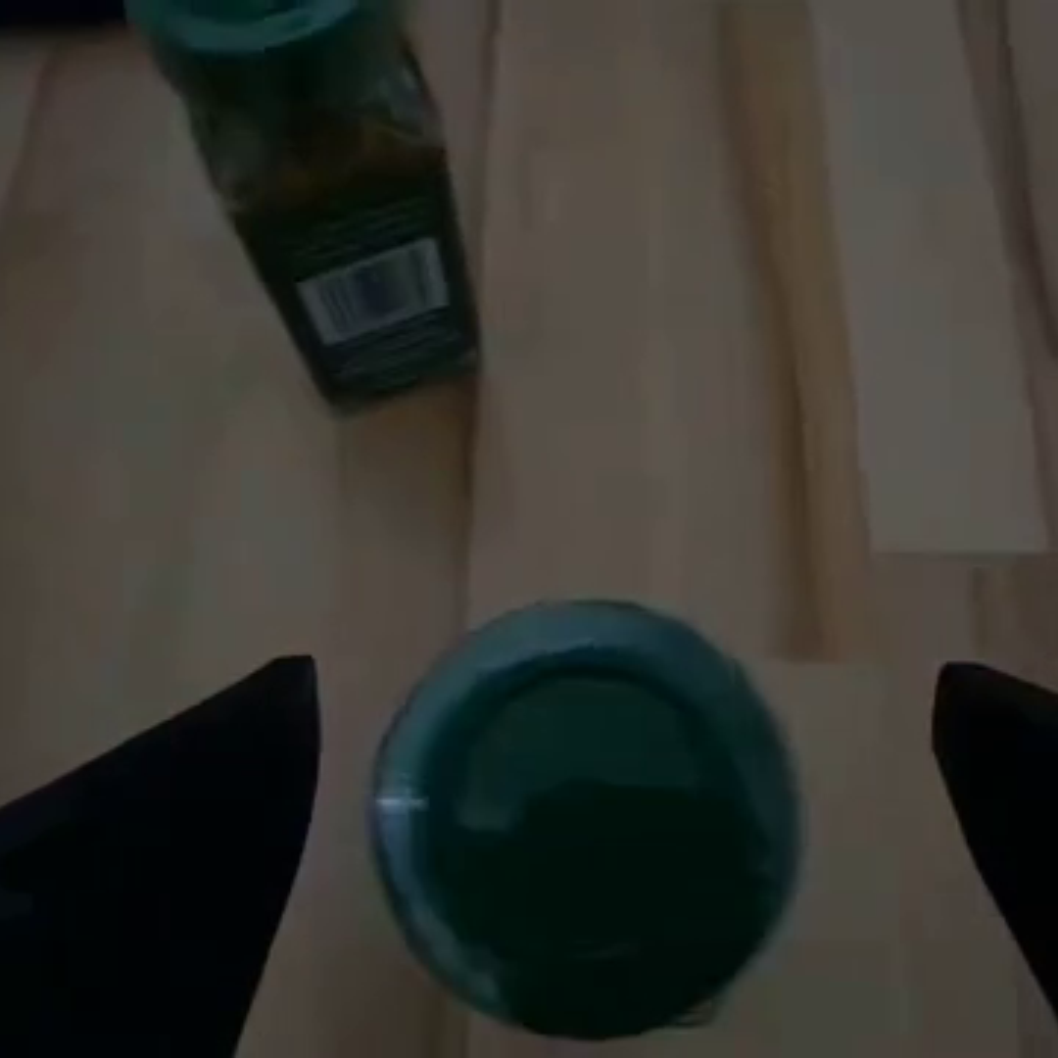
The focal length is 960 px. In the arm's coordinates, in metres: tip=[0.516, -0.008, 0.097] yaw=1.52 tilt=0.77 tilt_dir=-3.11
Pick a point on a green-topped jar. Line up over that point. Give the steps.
Green-topped jar: at (295, 74)
Going straight down, the gripper lands at: (644, 696)
Error right in the picture ≈ -0.051 m
Error up in the picture ≈ 0.099 m
Picture right, in the arm's axes = (cos(yaw), sin(yaw)) = (cos(1.52), sin(1.52)) = (0.051, 0.999)
Picture up, in the arm's axes = (-sin(yaw), cos(yaw)) = (-0.999, 0.051)
Move = error right × picture right + error up × picture up = -0.051 × (0.051, 0.999) + 0.099 × (-0.999, 0.051) = (-0.102, -0.046) m
New position = tip + move = (0.516, -0.008) + (-0.102, -0.046) = (0.414, -0.054) m
Distance to move = √((-0.102)² + (-0.046)²) = 0.112 m
Lined up before the move (within 0.02 m)? 0.112 ≥ 0.02, so no
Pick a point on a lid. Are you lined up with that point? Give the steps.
Lid: at (583, 812)
Going straight down, the gripper lands at: (644, 696)
Error right in the picture ≈ -0.006 m
Error up in the picture ≈ -0.013 m
Picture right, in the arm's axes = (cos(yaw), sin(yaw)) = (cos(1.52), sin(1.52)) = (0.051, 0.999)
Picture up, in the arm's axes = (-sin(yaw), cos(yaw)) = (-0.999, 0.051)
Move = error right × picture right + error up × picture up = -0.006 × (0.051, 0.999) + (-0.013) × (-0.999, 0.051) = (0.013, -0.007) m
New position = tip + move = (0.516, -0.008) + (0.013, -0.007) = (0.529, -0.015) m
Distance to move = √(0.013² + (-0.007)²) = 0.015 m
Lined up (within 0.02 m)? 0.015 < 0.02, so yes
